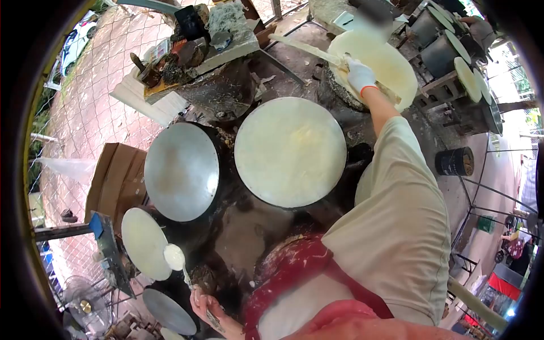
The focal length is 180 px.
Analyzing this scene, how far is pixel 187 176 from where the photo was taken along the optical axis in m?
0.570

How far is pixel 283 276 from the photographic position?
316 millimetres

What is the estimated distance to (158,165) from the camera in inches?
21.90

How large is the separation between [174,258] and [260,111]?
57.8cm

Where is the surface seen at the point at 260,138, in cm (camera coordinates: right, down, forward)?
(-7.9, -14.5, 58.4)

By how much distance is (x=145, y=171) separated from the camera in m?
0.571

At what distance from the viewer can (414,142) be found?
259 mm

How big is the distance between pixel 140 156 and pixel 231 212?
93.8cm

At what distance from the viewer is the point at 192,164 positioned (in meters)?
0.570

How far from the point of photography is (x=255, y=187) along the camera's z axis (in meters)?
0.590

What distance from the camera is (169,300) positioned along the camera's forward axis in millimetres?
552

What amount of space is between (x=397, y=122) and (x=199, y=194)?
0.640 metres

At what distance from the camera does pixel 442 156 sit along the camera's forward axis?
1.319 metres

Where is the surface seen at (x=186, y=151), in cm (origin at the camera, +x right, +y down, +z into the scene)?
(-35.6, -10.7, 56.2)

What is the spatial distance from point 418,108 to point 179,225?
7.789 ft

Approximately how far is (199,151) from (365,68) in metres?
0.630

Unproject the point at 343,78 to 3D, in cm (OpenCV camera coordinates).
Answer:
(20.7, -35.9, 51.0)
